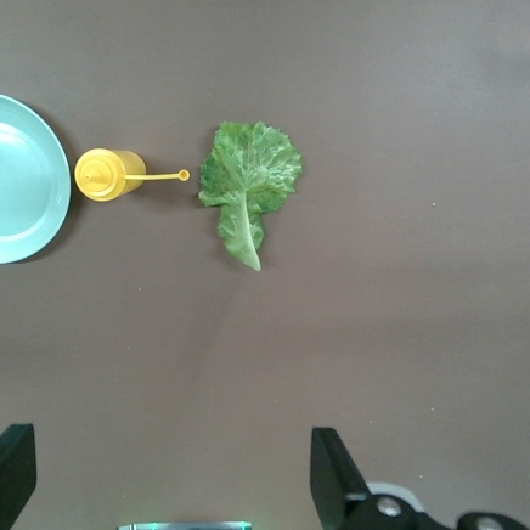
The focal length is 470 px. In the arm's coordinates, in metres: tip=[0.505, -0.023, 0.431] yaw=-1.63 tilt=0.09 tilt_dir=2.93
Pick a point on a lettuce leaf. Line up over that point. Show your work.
Lettuce leaf: at (252, 167)
Where the gripper would land: (200, 244)
Gap right in the image ≈ 0.062 m
Gap up in the image ≈ 0.094 m
Image right, in the arm's axes = (cos(yaw), sin(yaw)) = (cos(-1.63), sin(-1.63)) = (-0.059, -0.998)
Image up, in the arm's axes = (-sin(yaw), cos(yaw)) = (0.998, -0.059)
Move = gap right × image right + gap up × image up = 0.062 × (-0.059, -0.998) + 0.094 × (0.998, -0.059) = (0.090, -0.067) m
Goal = tip + move = (0.505, -0.023) + (0.090, -0.067) = (0.595, -0.090) m
Length of the move = √(0.090² + (-0.067)²) = 0.112 m
Lined up before moving (within 0.02 m)? 0.112 ≥ 0.02, so no
